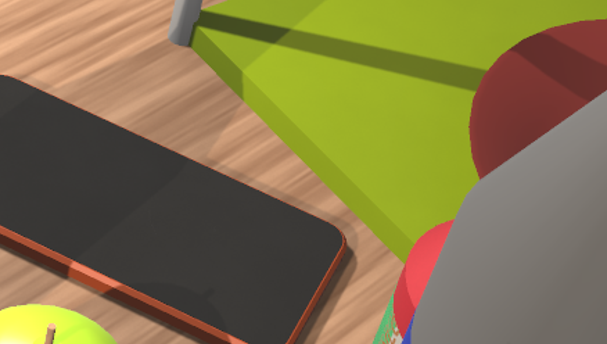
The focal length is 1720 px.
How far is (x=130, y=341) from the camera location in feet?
1.945

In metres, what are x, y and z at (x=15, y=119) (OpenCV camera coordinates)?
(-0.108, -0.020, 0.645)

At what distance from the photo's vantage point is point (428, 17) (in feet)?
2.436

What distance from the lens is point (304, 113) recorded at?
26.77 inches

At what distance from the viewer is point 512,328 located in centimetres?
37.5

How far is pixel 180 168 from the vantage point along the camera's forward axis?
2.124ft

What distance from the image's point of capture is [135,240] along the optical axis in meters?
0.616

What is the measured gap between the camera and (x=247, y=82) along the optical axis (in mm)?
689

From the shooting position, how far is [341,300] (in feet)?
2.067

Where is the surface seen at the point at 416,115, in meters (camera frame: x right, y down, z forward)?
(0.045, -0.022, 0.694)

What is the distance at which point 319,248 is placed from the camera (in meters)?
0.634
